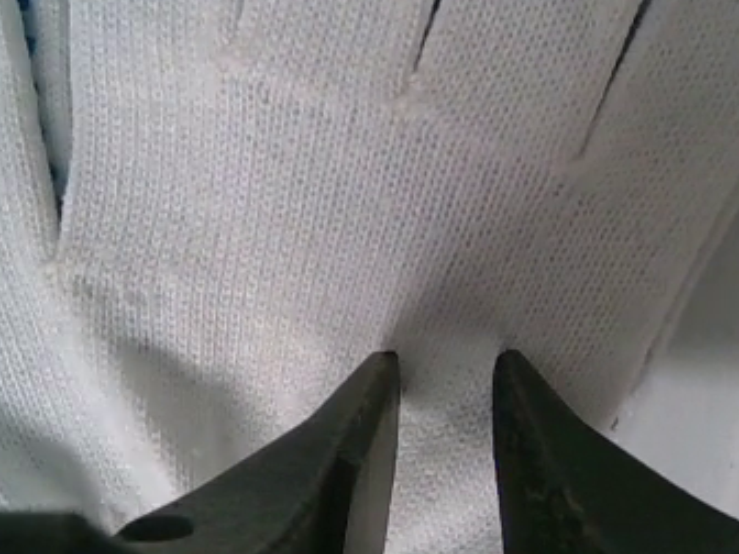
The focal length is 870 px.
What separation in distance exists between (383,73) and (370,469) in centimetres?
6.2

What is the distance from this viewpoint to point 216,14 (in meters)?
0.131

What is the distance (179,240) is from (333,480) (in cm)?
6.9

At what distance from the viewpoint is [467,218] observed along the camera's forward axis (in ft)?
0.436

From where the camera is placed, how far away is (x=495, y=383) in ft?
0.435

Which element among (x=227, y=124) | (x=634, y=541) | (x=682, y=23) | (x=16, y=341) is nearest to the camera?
(x=634, y=541)

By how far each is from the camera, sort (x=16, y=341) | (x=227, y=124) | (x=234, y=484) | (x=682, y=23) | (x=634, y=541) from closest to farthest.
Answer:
(x=634, y=541) < (x=234, y=484) < (x=682, y=23) < (x=227, y=124) < (x=16, y=341)

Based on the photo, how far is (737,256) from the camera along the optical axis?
5.32 inches

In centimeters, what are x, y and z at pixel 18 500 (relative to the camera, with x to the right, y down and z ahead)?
(-6.3, 4.1, 16.5)

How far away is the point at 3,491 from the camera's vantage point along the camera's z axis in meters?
0.164

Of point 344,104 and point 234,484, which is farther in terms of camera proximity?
point 344,104

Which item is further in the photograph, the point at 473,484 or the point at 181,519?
the point at 473,484

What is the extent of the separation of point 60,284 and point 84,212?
1.4cm

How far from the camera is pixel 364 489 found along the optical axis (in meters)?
0.087

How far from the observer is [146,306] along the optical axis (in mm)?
151

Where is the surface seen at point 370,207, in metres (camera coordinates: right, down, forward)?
(0.000, -0.011, 0.136)

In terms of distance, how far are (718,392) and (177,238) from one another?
0.312 ft

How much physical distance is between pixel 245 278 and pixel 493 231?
42 millimetres

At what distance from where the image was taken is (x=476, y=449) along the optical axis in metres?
0.147

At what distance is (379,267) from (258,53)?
0.038 metres

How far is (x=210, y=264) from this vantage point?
14.7 centimetres

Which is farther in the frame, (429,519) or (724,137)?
(429,519)

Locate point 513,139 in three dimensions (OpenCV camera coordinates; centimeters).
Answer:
(2.2, -2.0, 12.6)
